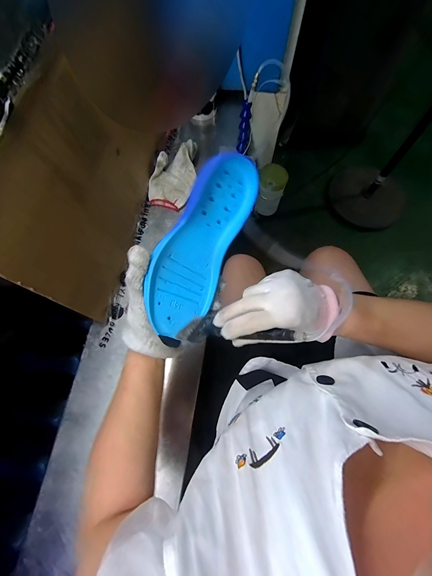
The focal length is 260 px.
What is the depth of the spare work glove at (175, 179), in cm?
60.5
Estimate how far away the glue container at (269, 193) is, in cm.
72.4
